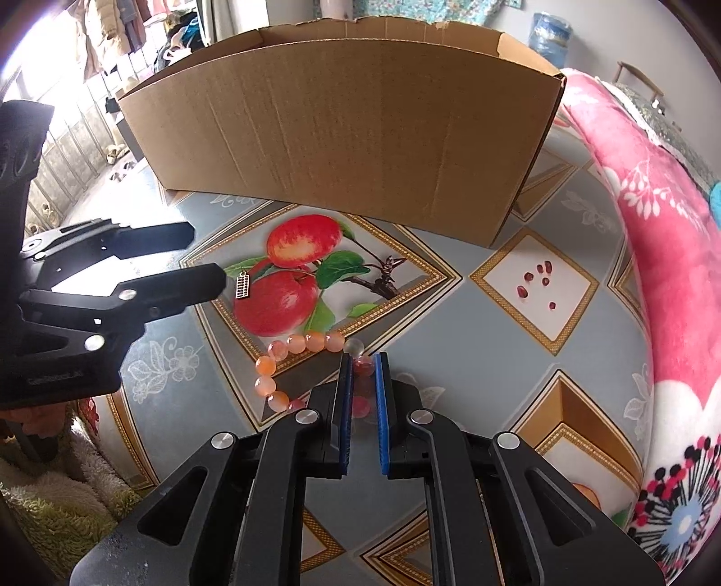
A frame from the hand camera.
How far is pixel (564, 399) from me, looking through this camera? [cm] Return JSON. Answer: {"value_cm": 10.7}
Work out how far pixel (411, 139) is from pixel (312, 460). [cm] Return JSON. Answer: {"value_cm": 12.8}
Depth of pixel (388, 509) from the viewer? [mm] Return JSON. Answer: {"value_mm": 93}
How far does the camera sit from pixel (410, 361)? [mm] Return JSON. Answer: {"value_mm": 127}
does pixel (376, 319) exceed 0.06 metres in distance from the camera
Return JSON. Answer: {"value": true}
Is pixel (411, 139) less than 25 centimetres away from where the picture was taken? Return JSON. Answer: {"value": true}
